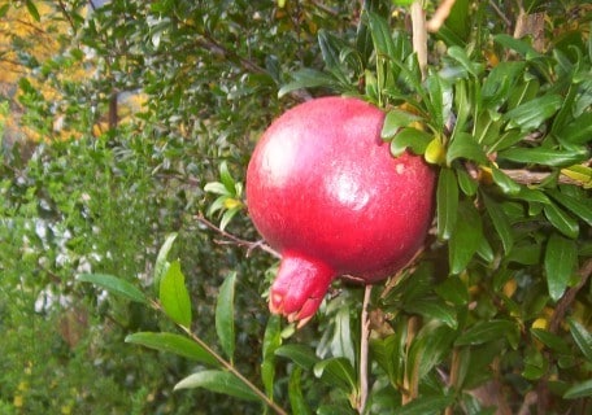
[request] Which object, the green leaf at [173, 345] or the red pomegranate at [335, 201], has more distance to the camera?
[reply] green leaf
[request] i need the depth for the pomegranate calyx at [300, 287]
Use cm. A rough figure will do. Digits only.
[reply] 43
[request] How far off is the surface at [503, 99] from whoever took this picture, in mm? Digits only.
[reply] 424
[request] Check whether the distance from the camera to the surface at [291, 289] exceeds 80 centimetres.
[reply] no
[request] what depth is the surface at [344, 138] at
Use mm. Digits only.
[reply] 396
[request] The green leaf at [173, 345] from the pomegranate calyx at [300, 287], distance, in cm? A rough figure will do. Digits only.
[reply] 9
